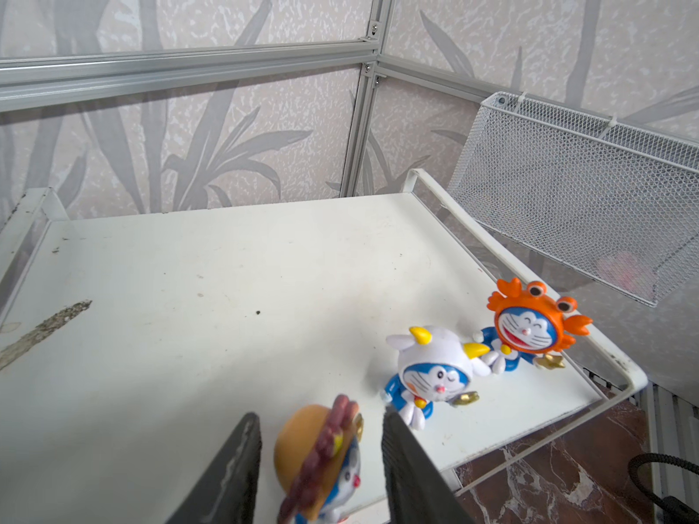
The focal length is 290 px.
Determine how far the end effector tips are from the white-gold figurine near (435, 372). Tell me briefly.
From the end effector fingertips to the white-gold figurine near (435, 372) it is 5.0 centimetres.
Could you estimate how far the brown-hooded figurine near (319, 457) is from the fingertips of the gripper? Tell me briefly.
The distance from the fingertips to the brown-hooded figurine near (319, 457) is 1.2 centimetres.
